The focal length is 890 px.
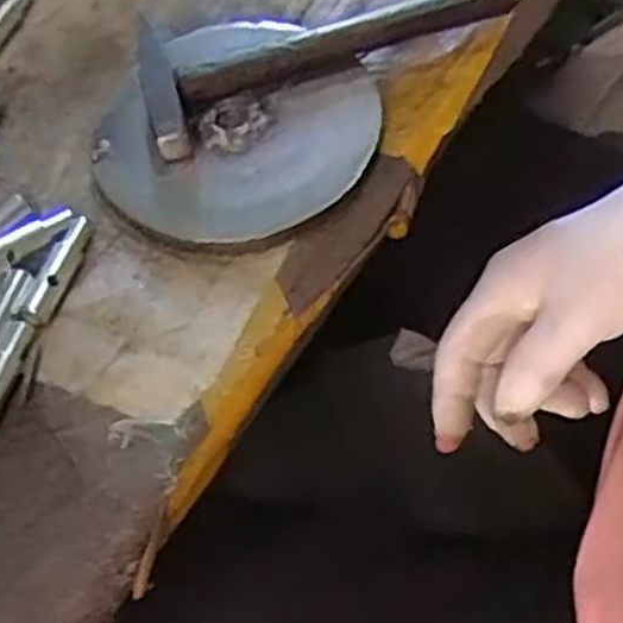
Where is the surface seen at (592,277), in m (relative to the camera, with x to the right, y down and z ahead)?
(0.120, -0.015, 0.376)

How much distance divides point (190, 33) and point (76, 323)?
6.29 inches

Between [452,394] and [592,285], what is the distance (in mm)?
82

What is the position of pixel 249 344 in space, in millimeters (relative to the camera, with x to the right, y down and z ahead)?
(-24, 13, 349)

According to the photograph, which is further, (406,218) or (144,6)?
(144,6)

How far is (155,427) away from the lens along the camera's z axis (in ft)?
1.090

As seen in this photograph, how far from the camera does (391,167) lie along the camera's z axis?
389 millimetres

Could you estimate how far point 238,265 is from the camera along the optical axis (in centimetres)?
37.1

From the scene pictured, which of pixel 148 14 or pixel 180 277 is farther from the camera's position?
pixel 148 14

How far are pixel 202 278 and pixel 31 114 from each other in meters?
0.134

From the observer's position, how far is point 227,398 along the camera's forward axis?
34.1cm

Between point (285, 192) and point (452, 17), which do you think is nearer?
point (285, 192)

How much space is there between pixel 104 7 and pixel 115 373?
0.721 feet

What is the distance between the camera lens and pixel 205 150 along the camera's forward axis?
1.289 ft

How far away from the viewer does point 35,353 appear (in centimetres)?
35.7

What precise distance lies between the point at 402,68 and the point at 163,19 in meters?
0.124

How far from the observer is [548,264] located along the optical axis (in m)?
0.389

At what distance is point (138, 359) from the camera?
0.349 m

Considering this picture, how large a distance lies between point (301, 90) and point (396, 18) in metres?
0.057

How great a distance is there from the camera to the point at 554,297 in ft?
1.257

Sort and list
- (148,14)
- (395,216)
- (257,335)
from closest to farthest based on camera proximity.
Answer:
(257,335) < (395,216) < (148,14)

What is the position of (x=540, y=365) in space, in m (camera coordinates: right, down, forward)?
(0.100, 0.024, 0.384)

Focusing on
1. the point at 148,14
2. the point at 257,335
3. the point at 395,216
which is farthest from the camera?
the point at 148,14
